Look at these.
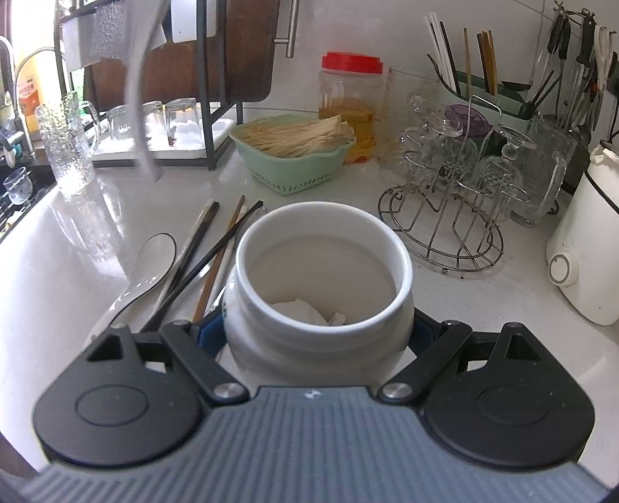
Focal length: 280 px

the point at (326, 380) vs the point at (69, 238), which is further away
the point at (69, 238)

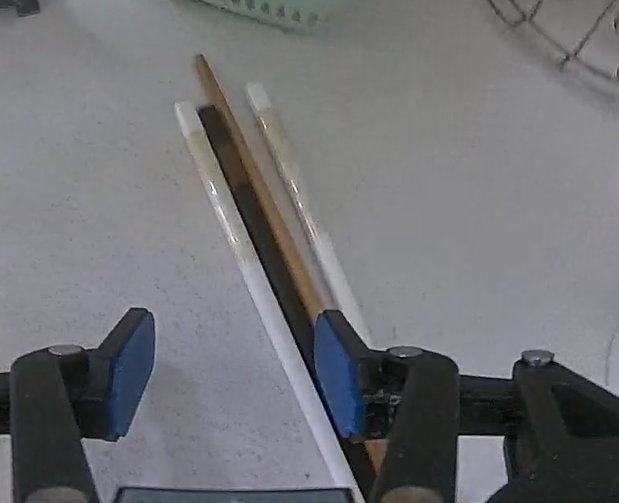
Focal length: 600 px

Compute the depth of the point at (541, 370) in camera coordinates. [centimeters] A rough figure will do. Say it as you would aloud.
ten centimetres

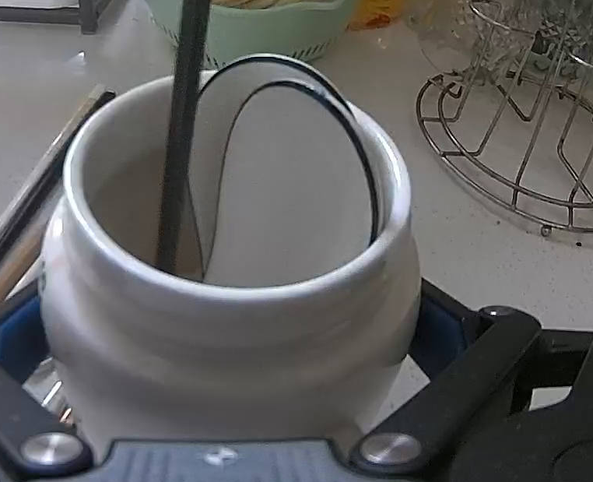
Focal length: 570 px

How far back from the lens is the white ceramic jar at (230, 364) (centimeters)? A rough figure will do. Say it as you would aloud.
eight centimetres

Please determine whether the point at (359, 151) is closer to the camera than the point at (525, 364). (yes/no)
no

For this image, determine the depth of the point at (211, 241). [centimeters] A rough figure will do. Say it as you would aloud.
twelve centimetres

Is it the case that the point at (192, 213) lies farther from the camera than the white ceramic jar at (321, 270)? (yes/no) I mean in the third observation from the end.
yes

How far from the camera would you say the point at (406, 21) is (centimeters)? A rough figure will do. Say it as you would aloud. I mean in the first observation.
thirty-five centimetres

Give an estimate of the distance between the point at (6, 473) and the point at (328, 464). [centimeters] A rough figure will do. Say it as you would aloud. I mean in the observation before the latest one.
nine centimetres

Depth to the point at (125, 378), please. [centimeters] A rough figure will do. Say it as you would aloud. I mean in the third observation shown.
eight centimetres

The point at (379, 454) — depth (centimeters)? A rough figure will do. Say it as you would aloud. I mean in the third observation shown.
six centimetres

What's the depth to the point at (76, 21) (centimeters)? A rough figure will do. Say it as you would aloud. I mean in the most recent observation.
thirty-seven centimetres

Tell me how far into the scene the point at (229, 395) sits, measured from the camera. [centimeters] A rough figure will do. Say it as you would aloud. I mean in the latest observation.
eight centimetres

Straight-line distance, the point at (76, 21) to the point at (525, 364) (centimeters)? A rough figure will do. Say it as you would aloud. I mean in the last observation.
thirty-nine centimetres

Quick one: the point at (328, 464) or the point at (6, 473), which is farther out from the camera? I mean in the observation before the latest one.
the point at (328, 464)

